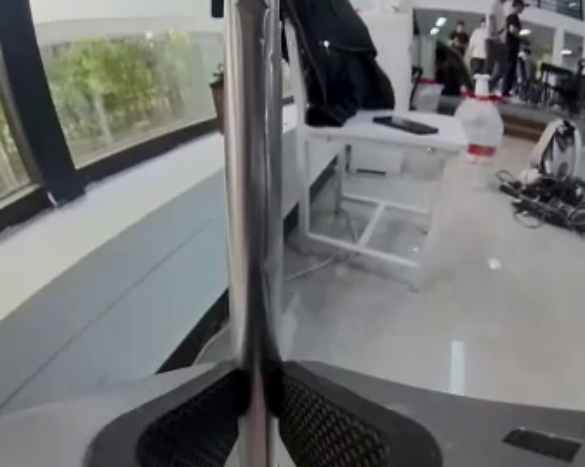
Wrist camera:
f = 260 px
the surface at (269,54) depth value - 80 mm
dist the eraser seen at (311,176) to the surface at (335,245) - Not in this picture
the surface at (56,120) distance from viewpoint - 358 mm
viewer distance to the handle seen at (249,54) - 77 mm
